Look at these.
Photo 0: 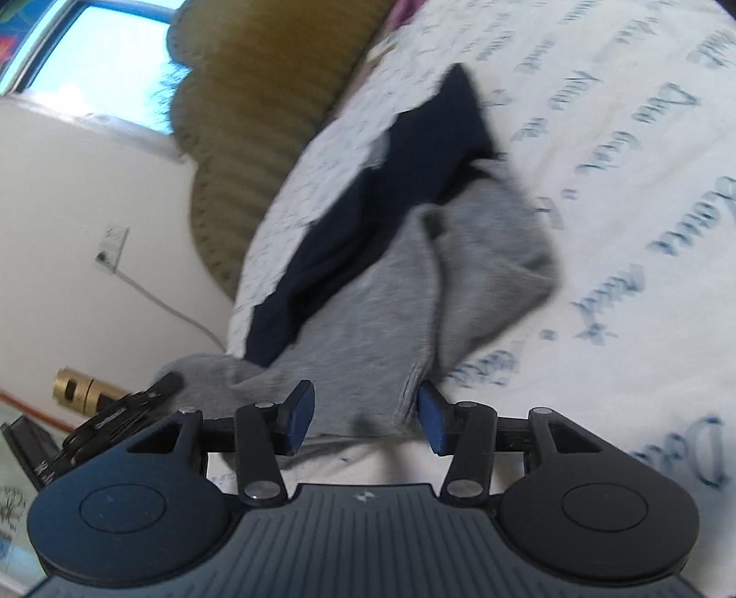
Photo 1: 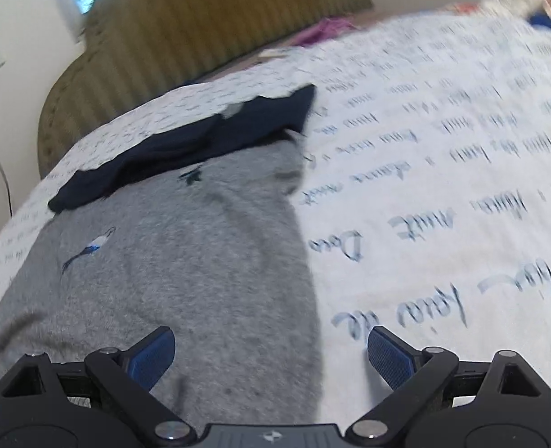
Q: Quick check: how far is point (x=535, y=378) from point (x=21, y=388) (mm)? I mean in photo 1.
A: around 138 millimetres
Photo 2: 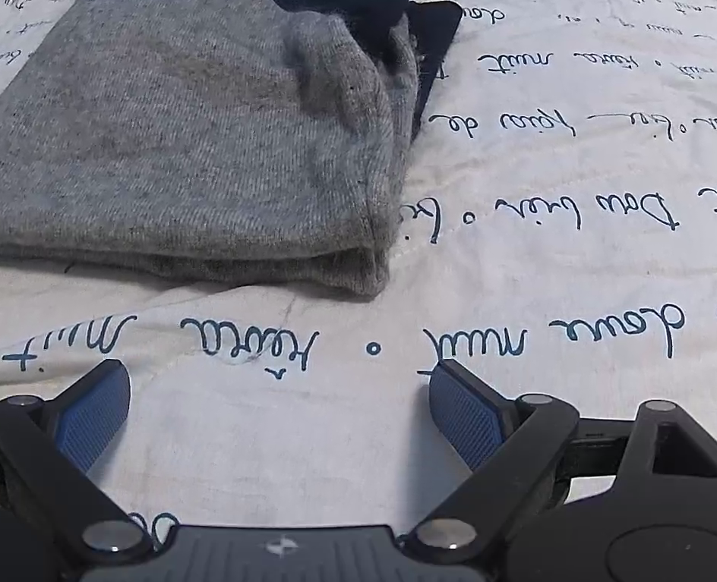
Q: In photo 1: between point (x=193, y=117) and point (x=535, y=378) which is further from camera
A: point (x=193, y=117)
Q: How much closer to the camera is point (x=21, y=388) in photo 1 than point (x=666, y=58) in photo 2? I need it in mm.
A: 253 millimetres
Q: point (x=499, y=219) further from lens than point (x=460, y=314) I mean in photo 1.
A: yes
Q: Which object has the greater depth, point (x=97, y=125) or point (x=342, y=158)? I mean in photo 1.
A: point (x=97, y=125)
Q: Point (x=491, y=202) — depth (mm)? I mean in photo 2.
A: around 222 millimetres
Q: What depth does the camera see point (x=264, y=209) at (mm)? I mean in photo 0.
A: around 1101 millimetres
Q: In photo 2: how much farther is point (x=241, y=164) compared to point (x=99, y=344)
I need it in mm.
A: around 53 millimetres
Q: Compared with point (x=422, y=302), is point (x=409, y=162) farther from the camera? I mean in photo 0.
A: yes
